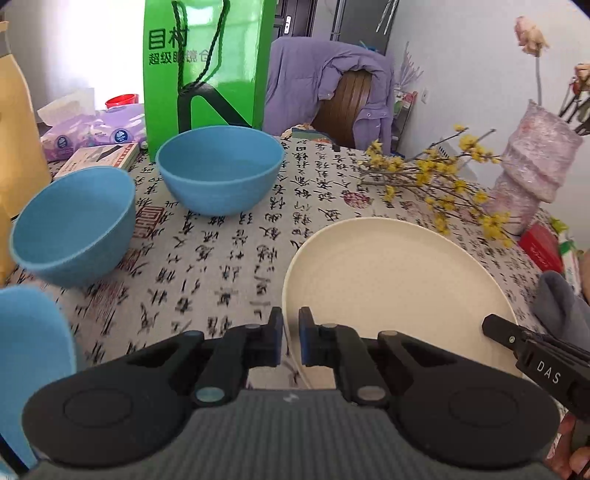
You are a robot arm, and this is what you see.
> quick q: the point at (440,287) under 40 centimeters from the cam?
Yes.
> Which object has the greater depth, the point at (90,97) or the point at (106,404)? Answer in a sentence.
Given the point at (90,97) and the point at (106,404), the farther one from the lens is the point at (90,97).
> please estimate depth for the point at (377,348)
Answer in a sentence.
The estimated depth of the point at (377,348) from the camera is 9.0 centimeters.
